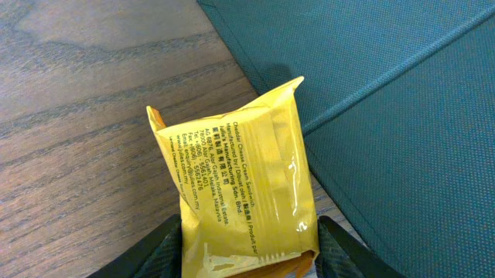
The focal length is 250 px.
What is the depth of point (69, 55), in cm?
11.2
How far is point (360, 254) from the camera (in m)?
0.065
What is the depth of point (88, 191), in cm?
10.7
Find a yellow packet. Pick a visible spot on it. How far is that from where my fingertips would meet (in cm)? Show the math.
Where the fingertips would meet: pixel (247, 228), depth ≈ 9.5 cm
Yellow packet: pixel (234, 154), depth ≈ 8.1 cm
Forward = object depth - fingertip depth = 8.1 - 9.5 = -1.4 cm
Right of the fingertips ≈ -0.4 cm
Down from the fingertips ≈ -2.9 cm
Distance = √(forward² + right² + down²) = √((-1.4)² + (-0.4)² + (-2.9)²) = 3.2 cm
